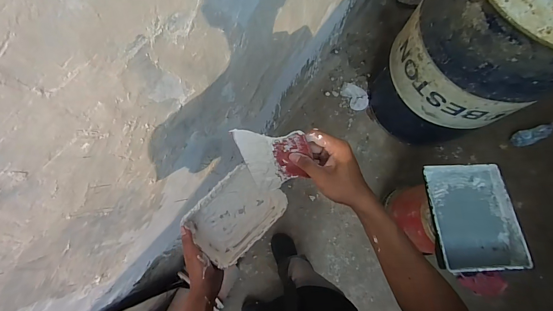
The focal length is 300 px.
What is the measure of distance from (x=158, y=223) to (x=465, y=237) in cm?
105.2

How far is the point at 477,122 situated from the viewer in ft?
4.26

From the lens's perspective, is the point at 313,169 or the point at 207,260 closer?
the point at 313,169

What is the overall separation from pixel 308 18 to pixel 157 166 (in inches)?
27.38

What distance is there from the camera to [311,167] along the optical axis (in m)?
0.42

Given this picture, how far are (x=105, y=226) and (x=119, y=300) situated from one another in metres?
0.52

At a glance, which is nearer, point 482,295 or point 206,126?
point 206,126

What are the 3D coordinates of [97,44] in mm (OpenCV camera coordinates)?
(-217, -134, 368)

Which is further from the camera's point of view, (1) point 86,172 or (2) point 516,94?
(2) point 516,94

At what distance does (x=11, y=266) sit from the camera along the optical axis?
18.41 inches

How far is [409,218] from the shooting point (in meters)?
1.22

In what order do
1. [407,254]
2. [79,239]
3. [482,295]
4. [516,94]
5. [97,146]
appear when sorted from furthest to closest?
[482,295], [516,94], [79,239], [97,146], [407,254]

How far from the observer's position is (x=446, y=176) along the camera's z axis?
3.740ft

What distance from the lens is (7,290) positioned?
0.50 meters

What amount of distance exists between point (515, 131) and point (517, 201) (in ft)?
1.39

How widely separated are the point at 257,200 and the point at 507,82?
91.4 centimetres

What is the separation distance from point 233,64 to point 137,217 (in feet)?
1.49

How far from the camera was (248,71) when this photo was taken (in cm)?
84.0

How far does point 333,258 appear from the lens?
1.57 metres

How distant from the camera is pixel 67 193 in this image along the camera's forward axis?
480 mm

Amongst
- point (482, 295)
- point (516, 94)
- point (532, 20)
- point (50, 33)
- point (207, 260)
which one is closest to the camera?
point (50, 33)

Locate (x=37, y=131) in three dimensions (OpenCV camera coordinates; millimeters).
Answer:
(-289, -29, 368)

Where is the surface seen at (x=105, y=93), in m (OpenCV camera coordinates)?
(-0.240, -0.087, 0.428)
